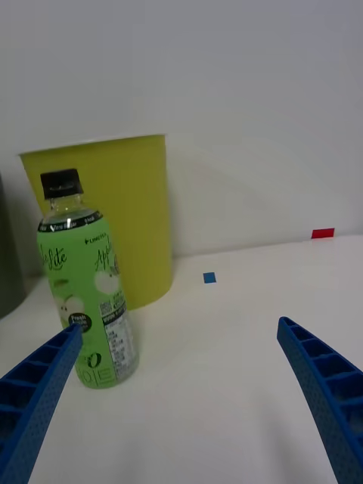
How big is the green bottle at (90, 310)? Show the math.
Real size ≈ 20.5 cm
Opposite edges: (57, 172), (109, 386)
Size in pixels = √((109 − 57)² + (386 − 172)²) = 220 px
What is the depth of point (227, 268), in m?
0.515
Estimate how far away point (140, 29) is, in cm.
46.1
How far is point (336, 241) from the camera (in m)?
0.568
